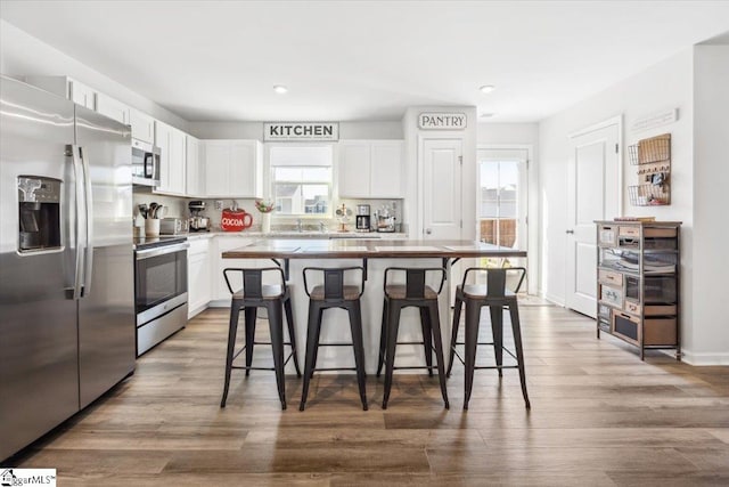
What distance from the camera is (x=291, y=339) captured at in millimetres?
3035

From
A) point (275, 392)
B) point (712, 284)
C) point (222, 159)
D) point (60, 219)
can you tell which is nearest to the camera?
point (60, 219)

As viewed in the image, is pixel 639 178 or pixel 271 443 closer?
pixel 271 443

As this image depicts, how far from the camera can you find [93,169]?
2.57 meters

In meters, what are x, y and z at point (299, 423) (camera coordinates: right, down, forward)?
(-0.36, 0.99, 2.44)

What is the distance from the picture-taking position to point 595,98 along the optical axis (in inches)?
189

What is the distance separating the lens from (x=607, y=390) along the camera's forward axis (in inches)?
115

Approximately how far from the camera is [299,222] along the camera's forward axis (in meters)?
6.13

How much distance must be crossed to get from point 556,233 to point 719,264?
2269mm

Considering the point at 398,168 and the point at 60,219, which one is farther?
the point at 398,168

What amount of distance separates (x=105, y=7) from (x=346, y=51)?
1.67 metres

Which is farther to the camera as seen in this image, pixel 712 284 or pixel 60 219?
pixel 712 284

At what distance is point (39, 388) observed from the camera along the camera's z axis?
213 cm

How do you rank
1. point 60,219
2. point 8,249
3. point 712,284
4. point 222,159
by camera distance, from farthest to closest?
point 222,159 → point 712,284 → point 60,219 → point 8,249

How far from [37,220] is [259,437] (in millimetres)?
1545

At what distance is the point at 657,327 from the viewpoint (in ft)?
11.7

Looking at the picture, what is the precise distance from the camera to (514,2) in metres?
2.73

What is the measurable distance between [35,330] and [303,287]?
1517 mm

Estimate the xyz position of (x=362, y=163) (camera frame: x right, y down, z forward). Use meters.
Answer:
(-0.02, -1.05, 5.80)

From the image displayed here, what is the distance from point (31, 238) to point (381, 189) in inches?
165

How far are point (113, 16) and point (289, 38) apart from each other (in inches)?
45.7

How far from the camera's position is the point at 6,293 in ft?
6.31

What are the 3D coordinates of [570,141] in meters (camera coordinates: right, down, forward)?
(2.49, -1.23, 5.36)
